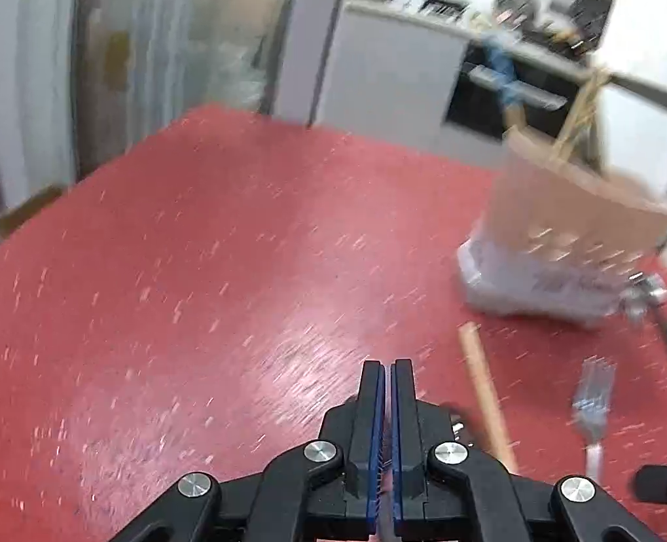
<question>How much more distant from the viewpoint is the surface at (182, 57) than the surface at (565, 275) in cm? Answer in a sentence.</question>
<answer>The depth offset of the surface at (182, 57) relative to the surface at (565, 275) is 38.1 cm.</answer>
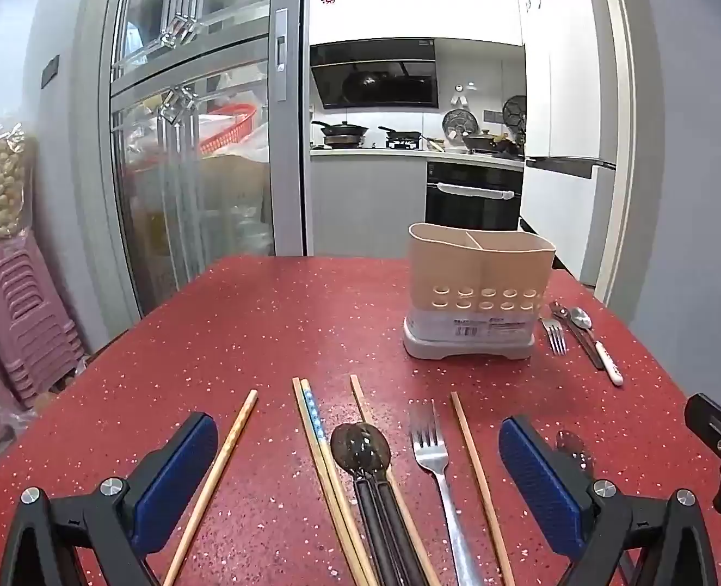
<question>How much more distant from the viewpoint is the surface at (232, 79) than the surface at (629, 178) in cm? Answer in a sentence.</question>
<answer>The depth offset of the surface at (232, 79) relative to the surface at (629, 178) is 19.2 cm.</answer>
